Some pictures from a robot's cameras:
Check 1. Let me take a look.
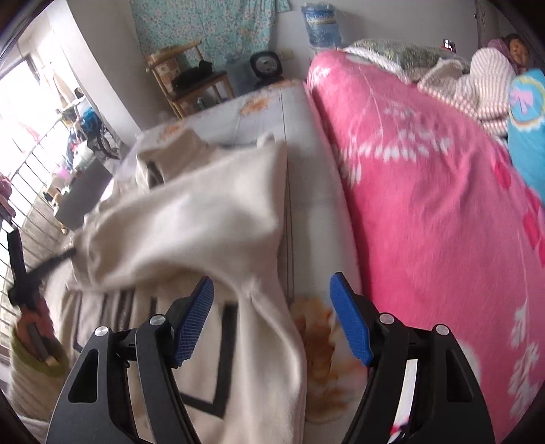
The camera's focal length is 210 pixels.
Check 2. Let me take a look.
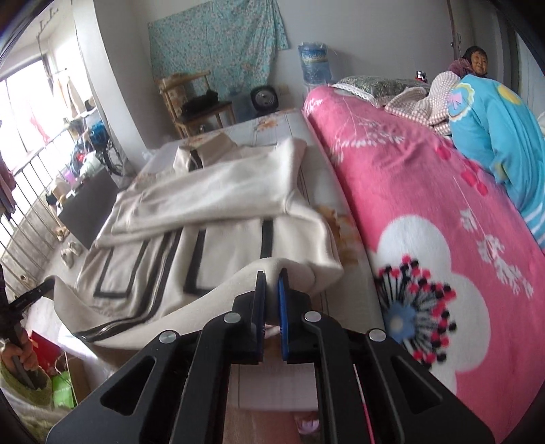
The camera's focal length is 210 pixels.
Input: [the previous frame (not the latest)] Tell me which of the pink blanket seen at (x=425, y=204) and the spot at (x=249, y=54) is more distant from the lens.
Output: spot at (x=249, y=54)
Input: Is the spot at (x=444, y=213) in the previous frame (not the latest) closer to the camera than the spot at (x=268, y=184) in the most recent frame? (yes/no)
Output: yes
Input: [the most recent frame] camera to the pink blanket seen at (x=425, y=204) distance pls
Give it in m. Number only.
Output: 0.231
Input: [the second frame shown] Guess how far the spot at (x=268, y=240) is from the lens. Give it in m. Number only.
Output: 0.295
